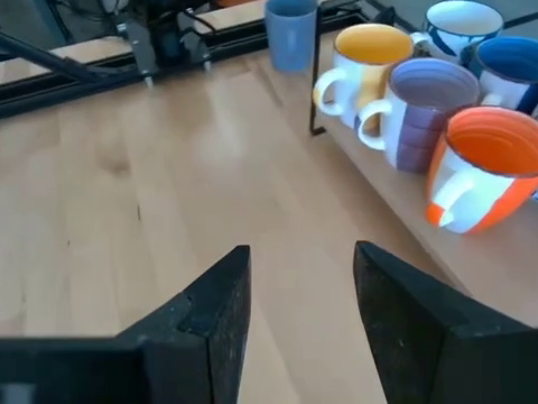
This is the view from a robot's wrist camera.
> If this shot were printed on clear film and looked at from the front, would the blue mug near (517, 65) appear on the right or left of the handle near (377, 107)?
right
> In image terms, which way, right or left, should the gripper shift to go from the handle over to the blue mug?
right
